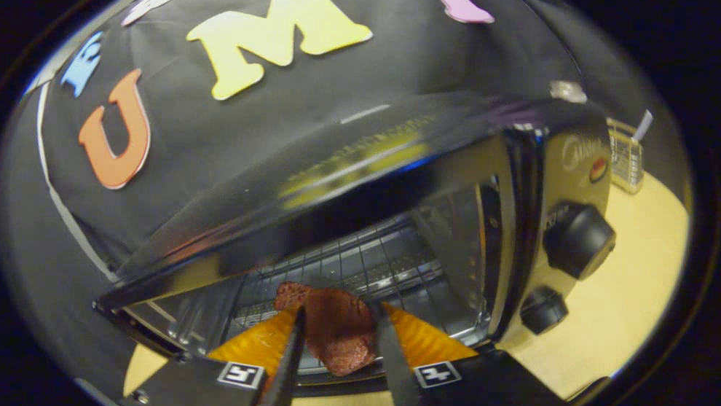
Depth estimate for the spot at pixel (x=349, y=72), please. Round it. The depth is 40cm.
Determine the distance from the spot at pixel (x=325, y=92) to the spot at pixel (x=226, y=167). Round it. About 26cm, straight-line.
Depth reading at the spot at pixel (x=325, y=92)? Round it. Approximately 41cm.
Depth-wise, which is further back, the spot at pixel (x=494, y=291) or the spot at pixel (x=357, y=113)? I think the spot at pixel (x=357, y=113).
What's the distance between the spot at pixel (x=242, y=76) and the spot at pixel (x=349, y=72)? Round it. My estimate is 22cm.
distance from camera to the spot at pixel (x=242, y=76)? Round it. Close to 36cm.
Say the depth of the spot at pixel (x=226, y=167). Round it. It's roughly 41cm from the lens.
How far from the camera would you say the spot at pixel (x=310, y=311) is? Round it. About 13cm.
